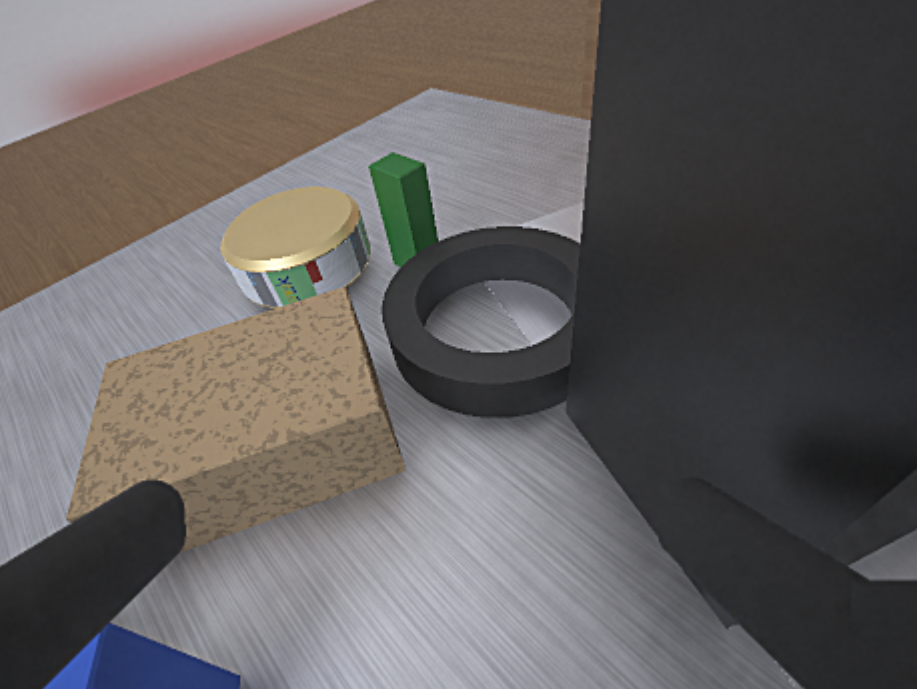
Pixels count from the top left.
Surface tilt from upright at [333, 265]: 0°
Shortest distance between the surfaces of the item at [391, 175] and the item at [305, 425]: 6cm
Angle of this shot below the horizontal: 47°
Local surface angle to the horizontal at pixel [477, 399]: 90°
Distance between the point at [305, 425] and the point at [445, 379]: 6cm
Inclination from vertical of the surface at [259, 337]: 90°
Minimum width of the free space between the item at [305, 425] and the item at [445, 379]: 1cm
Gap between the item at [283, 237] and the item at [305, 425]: 5cm
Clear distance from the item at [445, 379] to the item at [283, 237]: 4cm
